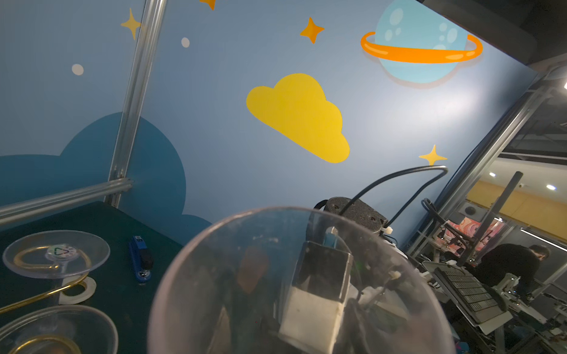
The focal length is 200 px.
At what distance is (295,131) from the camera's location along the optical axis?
0.658 meters

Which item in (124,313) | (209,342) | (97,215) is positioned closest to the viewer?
(209,342)

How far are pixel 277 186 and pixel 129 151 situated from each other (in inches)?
20.89

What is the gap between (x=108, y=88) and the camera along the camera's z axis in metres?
0.602

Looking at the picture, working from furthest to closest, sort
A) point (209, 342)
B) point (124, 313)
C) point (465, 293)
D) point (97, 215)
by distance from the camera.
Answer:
1. point (97, 215)
2. point (465, 293)
3. point (124, 313)
4. point (209, 342)

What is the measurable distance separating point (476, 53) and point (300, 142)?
0.510 metres

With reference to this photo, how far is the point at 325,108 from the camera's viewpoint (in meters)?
0.638

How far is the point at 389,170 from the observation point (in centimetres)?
64.9

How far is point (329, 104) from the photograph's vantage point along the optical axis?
0.635 m

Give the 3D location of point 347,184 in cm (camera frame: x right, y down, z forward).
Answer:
(21.1, 2.8, 66.9)

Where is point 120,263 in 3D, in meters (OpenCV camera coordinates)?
(-0.461, 0.227, 0.550)

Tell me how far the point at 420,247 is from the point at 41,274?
2.620ft

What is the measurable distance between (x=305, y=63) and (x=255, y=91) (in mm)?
167

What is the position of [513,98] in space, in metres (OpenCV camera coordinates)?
(0.629, -0.200, 0.586)

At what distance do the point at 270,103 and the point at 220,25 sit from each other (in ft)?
0.797

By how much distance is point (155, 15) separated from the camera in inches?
24.56

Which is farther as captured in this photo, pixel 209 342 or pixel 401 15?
pixel 401 15

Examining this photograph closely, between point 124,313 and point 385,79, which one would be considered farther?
point 385,79

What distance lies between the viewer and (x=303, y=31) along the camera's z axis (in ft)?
1.999

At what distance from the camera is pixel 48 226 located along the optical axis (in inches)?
21.43

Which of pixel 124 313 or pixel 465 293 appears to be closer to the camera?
pixel 124 313

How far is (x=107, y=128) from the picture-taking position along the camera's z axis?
65.1 centimetres

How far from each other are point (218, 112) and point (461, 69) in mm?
702
